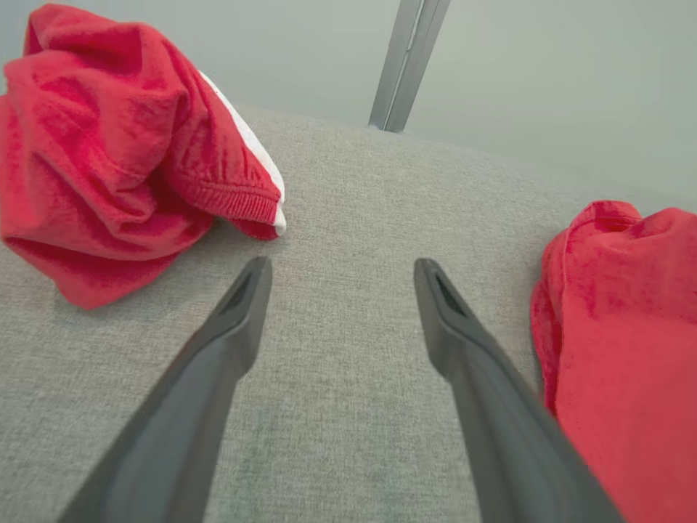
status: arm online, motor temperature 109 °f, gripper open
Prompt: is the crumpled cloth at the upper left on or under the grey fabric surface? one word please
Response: on

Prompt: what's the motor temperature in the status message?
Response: the motor temperature is 109 °f.

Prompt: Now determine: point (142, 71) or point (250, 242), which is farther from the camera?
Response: It would be point (250, 242).

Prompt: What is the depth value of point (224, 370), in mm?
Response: Depth: 73 mm.

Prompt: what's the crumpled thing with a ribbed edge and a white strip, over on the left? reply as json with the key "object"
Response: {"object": "red garment"}

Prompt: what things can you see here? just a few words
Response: two red cloth items, grey fabric surface, gripper fingers, pale wall, metal strip

